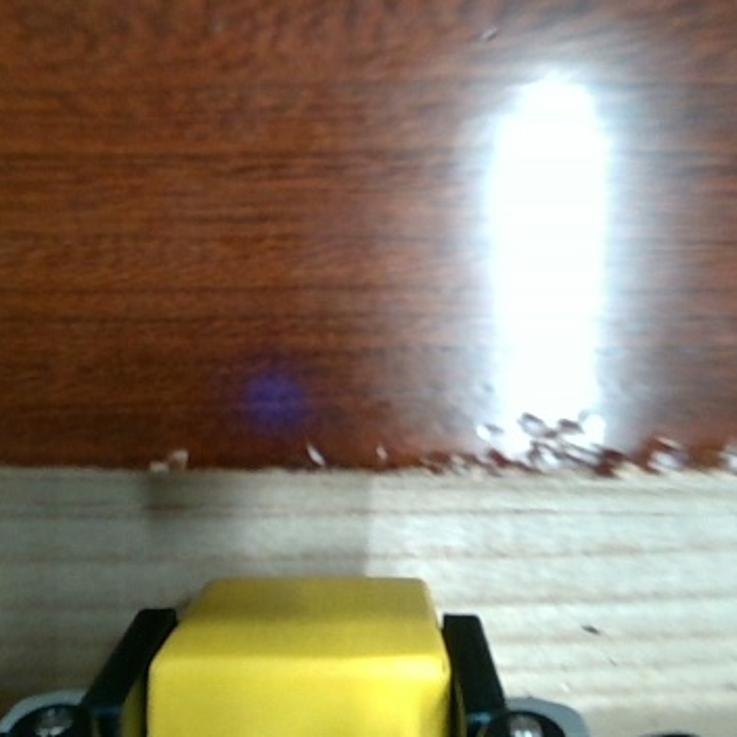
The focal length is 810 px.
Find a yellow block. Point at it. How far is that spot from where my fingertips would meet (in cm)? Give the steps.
Where the fingertips would meet: at (314, 658), depth: about 16.4 cm
Yellow block: at (300, 694), depth: about 13.6 cm
Forward = object depth - fingertip depth = 13.6 - 16.4 = -2.8 cm
Right of the fingertips: about -0.1 cm
Down from the fingertips: about -0.4 cm
Distance = sqrt(forward^2 + right^2 + down^2) = sqrt((-2.8)^2 + (-0.1)^2 + (-0.4)^2) = 2.8 cm
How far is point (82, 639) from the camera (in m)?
0.209
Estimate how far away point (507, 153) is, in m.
0.127
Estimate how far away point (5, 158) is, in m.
0.122
